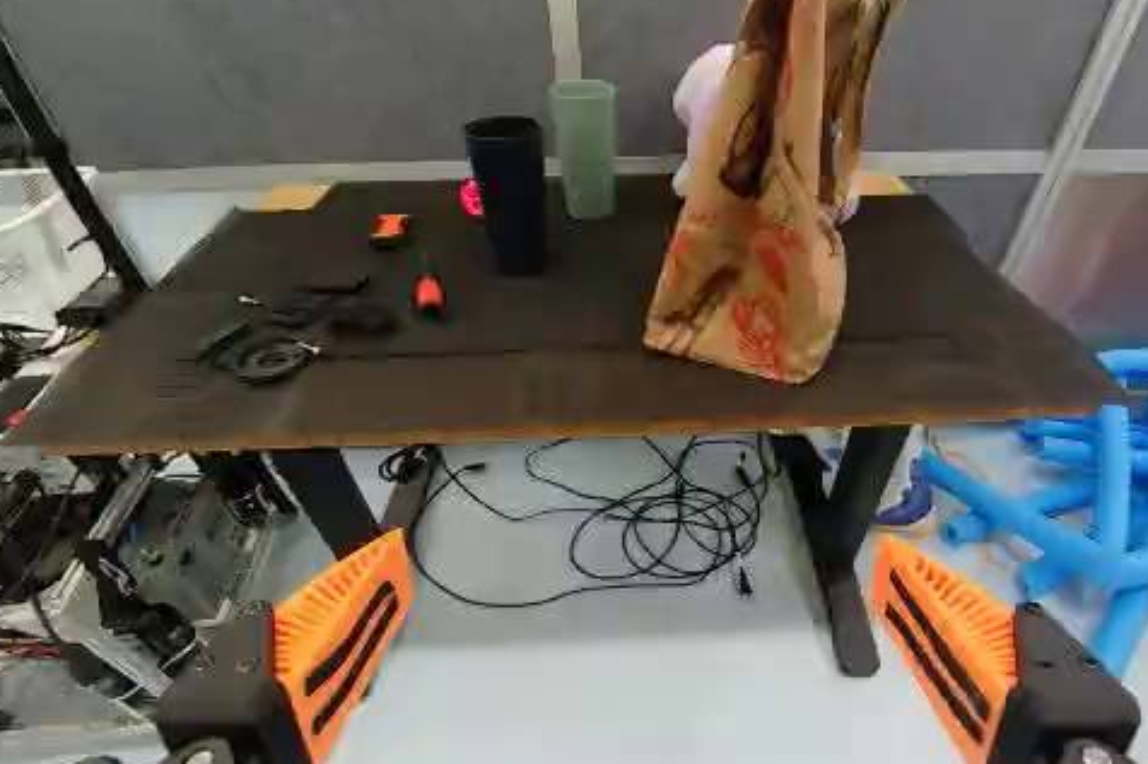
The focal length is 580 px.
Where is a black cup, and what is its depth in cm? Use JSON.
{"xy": [505, 191], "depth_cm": 66.1}
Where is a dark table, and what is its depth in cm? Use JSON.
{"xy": [500, 372], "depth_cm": 60.4}
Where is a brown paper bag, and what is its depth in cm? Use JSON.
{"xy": [753, 275], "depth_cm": 55.3}
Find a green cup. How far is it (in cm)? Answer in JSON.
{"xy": [582, 148], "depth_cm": 77.7}
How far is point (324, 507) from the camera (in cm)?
94.8
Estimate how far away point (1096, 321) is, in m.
1.36
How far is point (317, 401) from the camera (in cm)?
57.0
